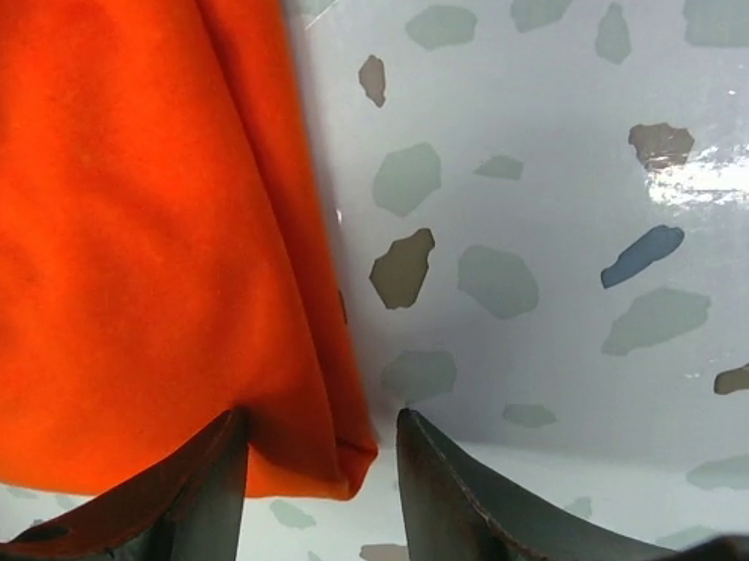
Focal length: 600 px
Operator: Tell me the sideways distance I'd have to cover to line up with the orange t-shirt seen at (59,239).
Robot: Looks like 5 cm to the left.
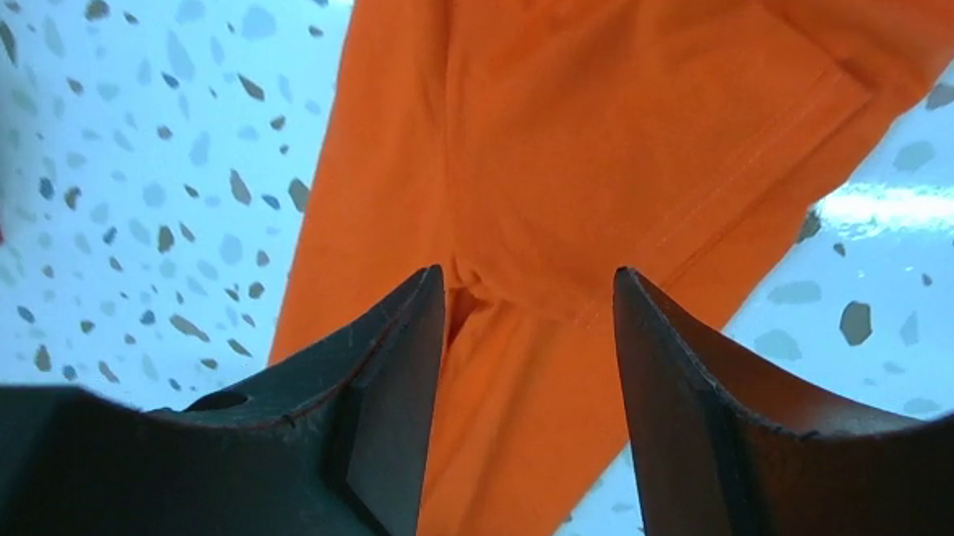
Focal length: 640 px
Operator: Tell me the sideways distance I'd have to cover to line up with the folded sleeve seen at (650,99).
Robot: Looks like 5 cm to the right.
